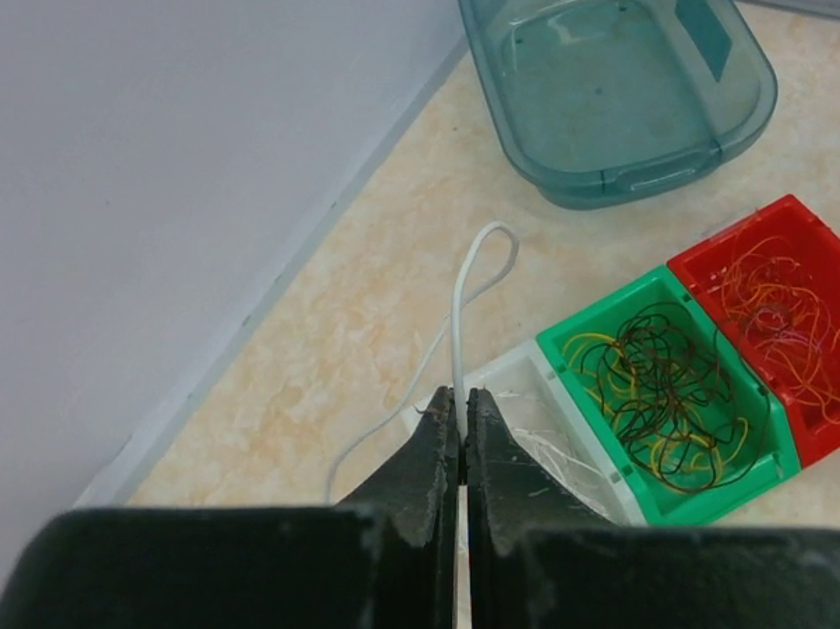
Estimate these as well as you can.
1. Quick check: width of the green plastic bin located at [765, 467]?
Probably around 11.7 centimetres.
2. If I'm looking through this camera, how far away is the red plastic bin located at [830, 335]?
Depth: 47.3 centimetres.
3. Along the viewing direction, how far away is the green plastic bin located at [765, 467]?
I'd estimate 43.3 centimetres.
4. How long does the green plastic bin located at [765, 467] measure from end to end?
Maybe 18.0 centimetres.
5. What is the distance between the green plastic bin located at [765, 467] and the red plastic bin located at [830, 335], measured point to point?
Straight line: 12.6 centimetres.
